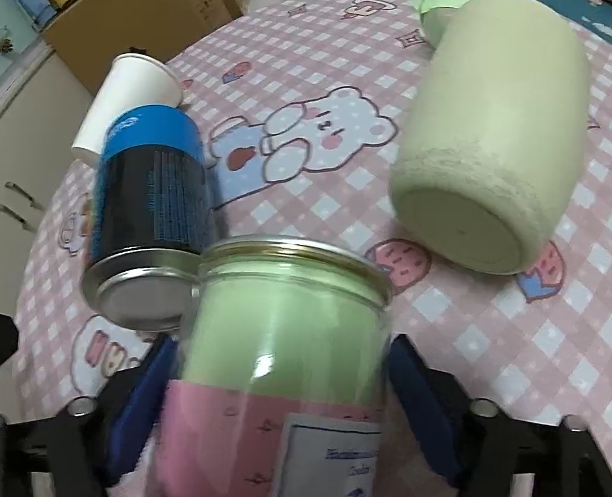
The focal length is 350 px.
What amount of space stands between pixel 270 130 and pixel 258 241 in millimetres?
144

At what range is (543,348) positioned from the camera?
0.108 m

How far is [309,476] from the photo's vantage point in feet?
0.227

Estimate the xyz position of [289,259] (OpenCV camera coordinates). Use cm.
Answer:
(-0.4, 0.3, 9.1)

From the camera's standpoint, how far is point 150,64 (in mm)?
219

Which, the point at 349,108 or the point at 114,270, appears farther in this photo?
the point at 349,108

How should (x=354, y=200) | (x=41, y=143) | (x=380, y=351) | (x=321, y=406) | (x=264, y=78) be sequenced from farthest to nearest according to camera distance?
(x=41, y=143), (x=264, y=78), (x=354, y=200), (x=380, y=351), (x=321, y=406)

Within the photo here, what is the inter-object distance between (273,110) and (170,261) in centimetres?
14.9

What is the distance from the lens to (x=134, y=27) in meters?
0.709

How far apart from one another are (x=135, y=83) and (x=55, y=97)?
856 millimetres

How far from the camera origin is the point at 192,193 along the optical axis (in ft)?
0.465

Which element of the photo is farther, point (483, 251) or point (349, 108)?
point (349, 108)

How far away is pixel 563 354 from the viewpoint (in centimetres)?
10.4

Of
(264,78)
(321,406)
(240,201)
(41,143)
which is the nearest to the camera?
(321,406)

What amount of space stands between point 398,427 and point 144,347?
130 mm

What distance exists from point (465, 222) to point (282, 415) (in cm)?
7.6

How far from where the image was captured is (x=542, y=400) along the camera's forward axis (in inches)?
3.91

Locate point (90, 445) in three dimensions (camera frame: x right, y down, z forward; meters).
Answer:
(-0.048, 0.046, 0.059)

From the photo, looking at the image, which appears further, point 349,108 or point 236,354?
point 349,108

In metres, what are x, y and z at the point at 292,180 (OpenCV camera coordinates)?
(-0.007, -0.037, 0.188)

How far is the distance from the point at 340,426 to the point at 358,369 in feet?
0.053

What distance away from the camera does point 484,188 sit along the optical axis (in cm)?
8.4

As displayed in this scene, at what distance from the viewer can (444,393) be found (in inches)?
3.15
